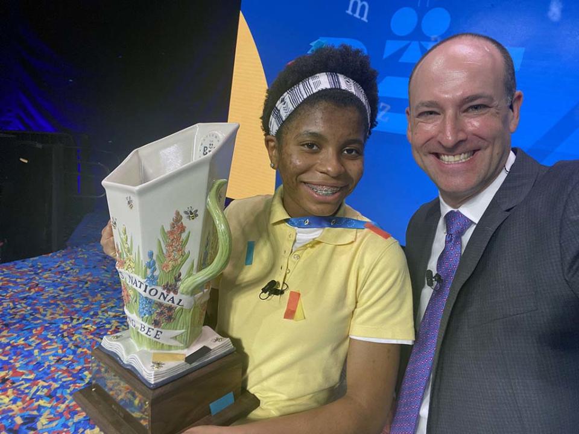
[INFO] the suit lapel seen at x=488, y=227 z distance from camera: 871 millimeters
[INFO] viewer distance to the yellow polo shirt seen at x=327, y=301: 824 millimeters
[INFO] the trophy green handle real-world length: 169 millimeters
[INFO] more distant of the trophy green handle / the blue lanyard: the blue lanyard
